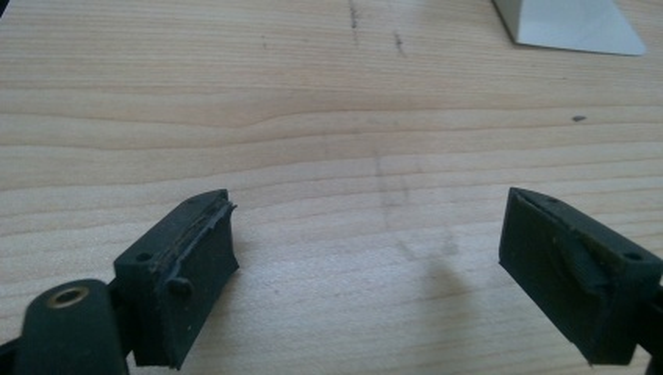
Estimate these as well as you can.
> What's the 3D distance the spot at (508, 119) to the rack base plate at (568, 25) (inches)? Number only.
3.3
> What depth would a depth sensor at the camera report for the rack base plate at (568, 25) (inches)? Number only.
7.2
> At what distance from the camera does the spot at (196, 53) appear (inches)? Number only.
5.5
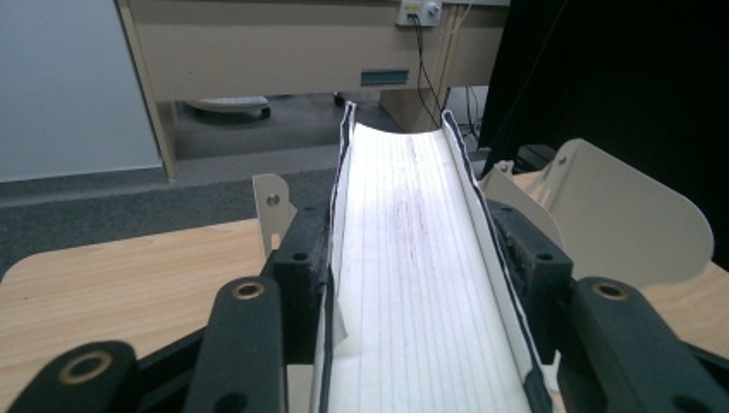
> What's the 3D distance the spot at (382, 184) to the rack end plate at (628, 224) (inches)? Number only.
11.8
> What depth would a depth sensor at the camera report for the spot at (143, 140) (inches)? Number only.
53.9
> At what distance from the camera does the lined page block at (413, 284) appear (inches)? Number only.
3.3
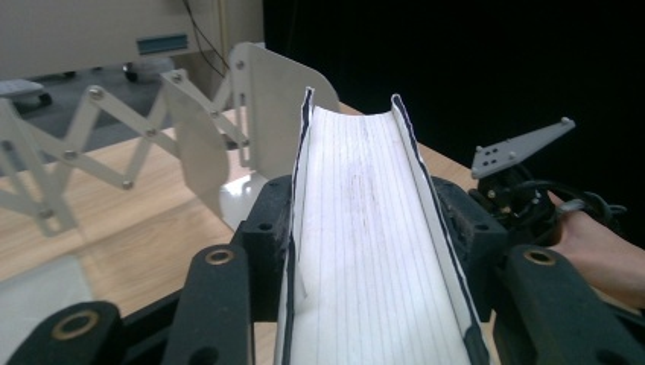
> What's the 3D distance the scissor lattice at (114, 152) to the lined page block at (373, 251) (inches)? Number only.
18.7
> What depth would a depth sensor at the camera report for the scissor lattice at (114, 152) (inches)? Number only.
17.8
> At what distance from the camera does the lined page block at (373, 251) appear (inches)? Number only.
3.4
